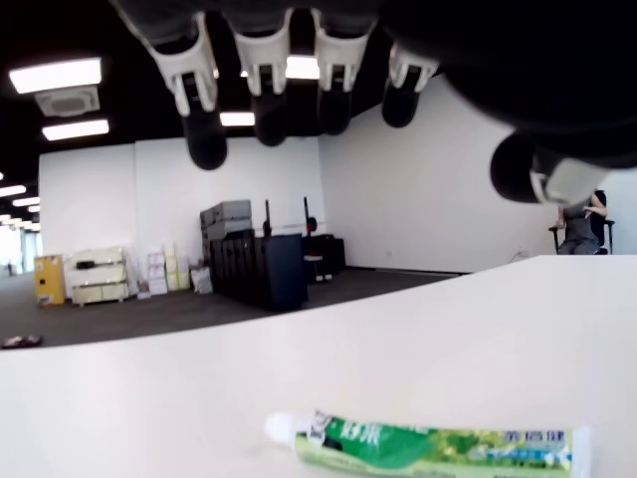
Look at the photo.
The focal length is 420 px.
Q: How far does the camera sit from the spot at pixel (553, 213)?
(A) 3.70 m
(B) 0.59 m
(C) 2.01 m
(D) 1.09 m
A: (A) 3.70 m
